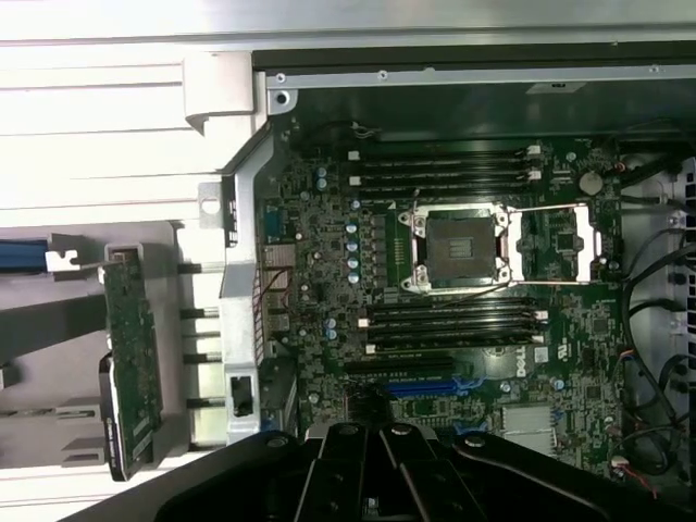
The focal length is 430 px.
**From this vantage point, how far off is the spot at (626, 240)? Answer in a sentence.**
The photo places the spot at (626, 240) at a depth of 0.373 m.

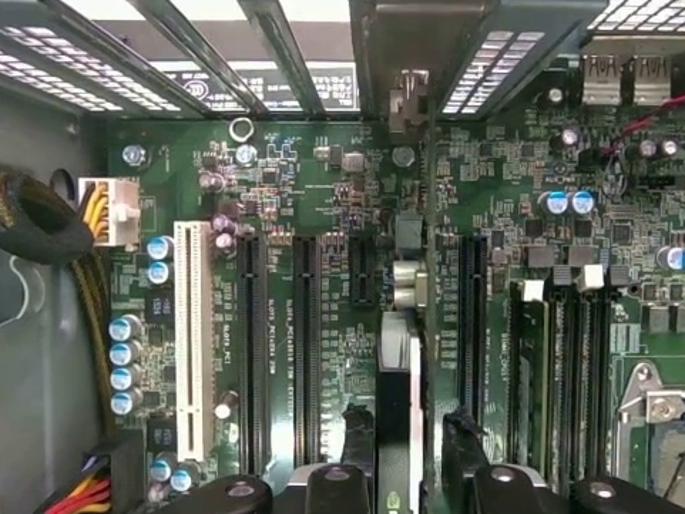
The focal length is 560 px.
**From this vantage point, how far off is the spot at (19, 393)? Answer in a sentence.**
The photo places the spot at (19, 393) at a depth of 0.177 m.

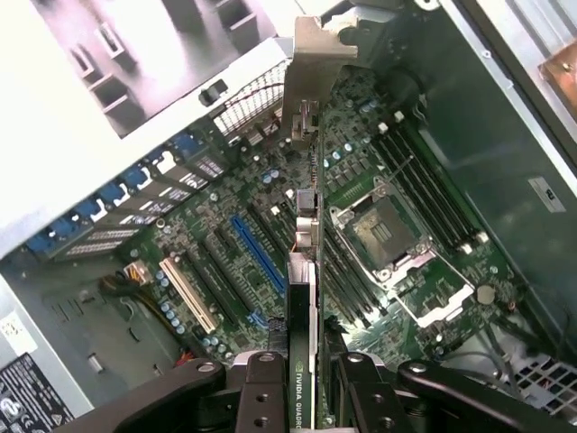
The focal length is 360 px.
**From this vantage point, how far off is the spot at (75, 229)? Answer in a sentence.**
The photo places the spot at (75, 229) at a depth of 0.251 m.

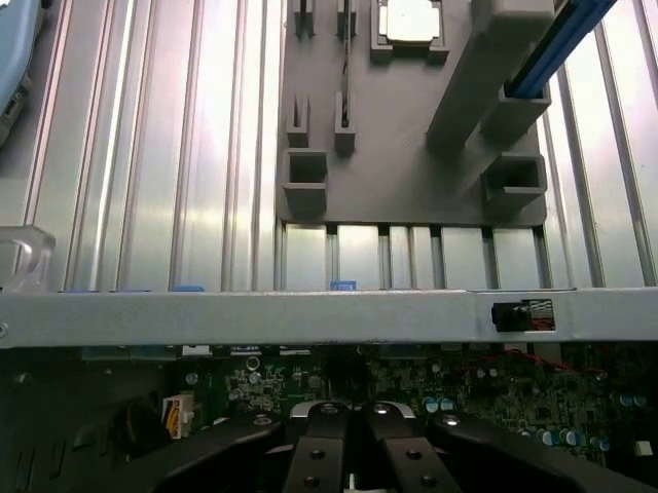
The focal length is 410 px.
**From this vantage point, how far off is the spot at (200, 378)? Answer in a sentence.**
The photo places the spot at (200, 378) at a depth of 0.267 m.

